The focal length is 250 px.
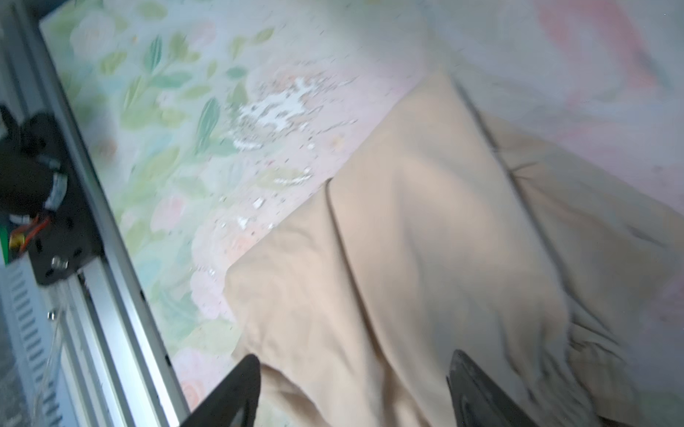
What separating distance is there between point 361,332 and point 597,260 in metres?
0.210

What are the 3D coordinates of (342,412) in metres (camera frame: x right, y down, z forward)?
(0.000, 0.123, 0.159)

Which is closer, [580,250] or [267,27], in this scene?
[580,250]

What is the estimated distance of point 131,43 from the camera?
33.1 cm

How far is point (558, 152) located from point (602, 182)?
0.043 metres

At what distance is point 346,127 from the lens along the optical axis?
0.863 feet

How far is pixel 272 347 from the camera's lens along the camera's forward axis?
17.9 centimetres

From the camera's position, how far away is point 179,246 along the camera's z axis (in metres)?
0.260

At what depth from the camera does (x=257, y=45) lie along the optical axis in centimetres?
30.3

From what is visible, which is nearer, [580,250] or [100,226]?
[580,250]

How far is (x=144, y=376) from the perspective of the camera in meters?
0.238

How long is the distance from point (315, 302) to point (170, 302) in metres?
0.166

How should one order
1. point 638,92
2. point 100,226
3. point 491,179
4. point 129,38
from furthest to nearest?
point 129,38, point 100,226, point 638,92, point 491,179

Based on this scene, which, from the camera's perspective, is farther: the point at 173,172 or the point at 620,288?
the point at 173,172

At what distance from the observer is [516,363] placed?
155mm

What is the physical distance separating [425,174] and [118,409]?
34.1cm

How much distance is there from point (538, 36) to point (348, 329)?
327mm

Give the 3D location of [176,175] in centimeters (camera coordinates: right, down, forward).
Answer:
(-18.0, -3.8, 27.9)

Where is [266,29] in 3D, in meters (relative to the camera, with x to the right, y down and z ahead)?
(-0.089, -0.204, 0.307)

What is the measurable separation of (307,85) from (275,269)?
19.5 centimetres

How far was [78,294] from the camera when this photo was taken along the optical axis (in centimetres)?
26.5

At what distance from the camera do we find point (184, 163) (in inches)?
11.07

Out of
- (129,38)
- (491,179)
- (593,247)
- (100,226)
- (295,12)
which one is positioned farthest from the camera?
(129,38)
